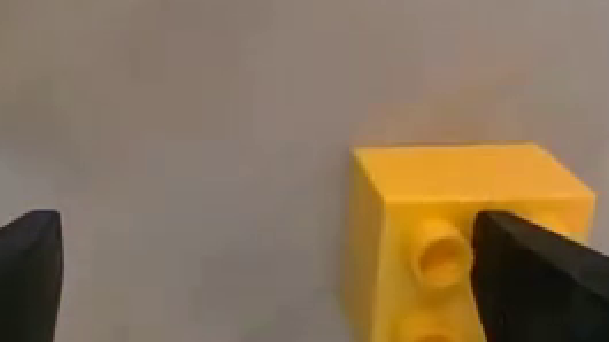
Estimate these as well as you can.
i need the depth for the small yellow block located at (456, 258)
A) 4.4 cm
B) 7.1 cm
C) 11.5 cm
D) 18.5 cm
C
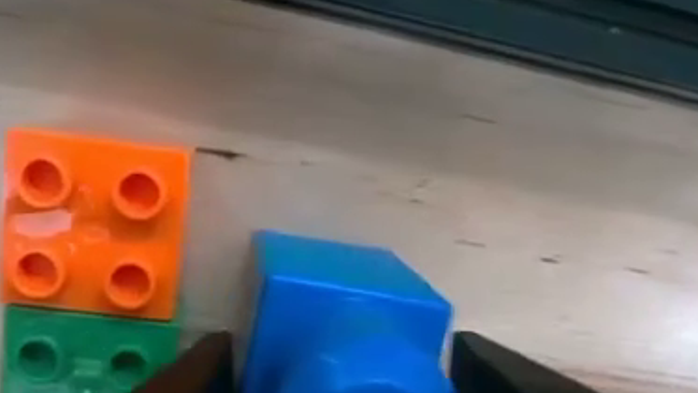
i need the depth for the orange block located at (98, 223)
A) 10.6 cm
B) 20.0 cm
A
